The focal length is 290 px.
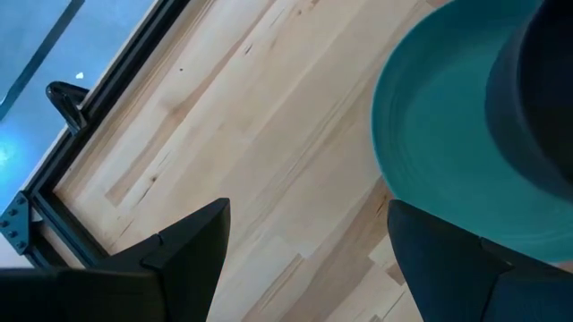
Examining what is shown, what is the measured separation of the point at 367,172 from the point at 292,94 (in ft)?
0.40

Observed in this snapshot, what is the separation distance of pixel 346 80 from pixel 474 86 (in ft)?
0.42

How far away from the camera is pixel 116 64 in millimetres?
374

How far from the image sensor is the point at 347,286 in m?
0.31

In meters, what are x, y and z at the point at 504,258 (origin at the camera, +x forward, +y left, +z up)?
(0.064, -0.048, -0.021)

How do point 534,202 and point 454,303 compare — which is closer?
point 454,303

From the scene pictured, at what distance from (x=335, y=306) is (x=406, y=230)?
25.8 centimetres

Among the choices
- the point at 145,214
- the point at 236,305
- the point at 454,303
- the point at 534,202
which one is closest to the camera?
the point at 454,303

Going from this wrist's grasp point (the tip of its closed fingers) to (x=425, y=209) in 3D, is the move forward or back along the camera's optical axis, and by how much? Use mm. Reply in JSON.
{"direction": "forward", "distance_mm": 176}

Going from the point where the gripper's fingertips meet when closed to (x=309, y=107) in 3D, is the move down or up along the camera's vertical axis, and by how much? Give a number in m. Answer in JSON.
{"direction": "up", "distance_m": 0.083}

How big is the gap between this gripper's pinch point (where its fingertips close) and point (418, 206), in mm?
213

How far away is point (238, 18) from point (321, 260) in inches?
11.99

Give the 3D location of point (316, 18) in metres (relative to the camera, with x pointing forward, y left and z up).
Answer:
(0.335, -0.032, 0.169)

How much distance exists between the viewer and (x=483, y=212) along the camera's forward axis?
0.920 ft

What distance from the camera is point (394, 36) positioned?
0.32m

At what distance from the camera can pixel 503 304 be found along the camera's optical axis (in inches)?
2.26

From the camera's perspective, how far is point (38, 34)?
5.180 feet

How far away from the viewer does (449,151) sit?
0.29 m

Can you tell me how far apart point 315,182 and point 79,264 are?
12.82 inches

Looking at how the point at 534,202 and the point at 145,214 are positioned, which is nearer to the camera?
the point at 534,202

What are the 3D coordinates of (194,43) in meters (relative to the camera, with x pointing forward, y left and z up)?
(0.366, 0.119, 0.153)

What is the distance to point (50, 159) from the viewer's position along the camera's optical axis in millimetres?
388

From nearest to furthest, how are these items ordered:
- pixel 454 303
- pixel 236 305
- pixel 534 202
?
pixel 454 303, pixel 534 202, pixel 236 305

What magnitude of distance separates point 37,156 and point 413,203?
194.0 centimetres

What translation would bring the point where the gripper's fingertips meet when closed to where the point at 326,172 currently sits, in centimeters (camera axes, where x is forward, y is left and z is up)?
(21.3, -3.2, 1.0)

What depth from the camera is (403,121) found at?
30.1cm

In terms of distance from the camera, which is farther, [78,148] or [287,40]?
[78,148]
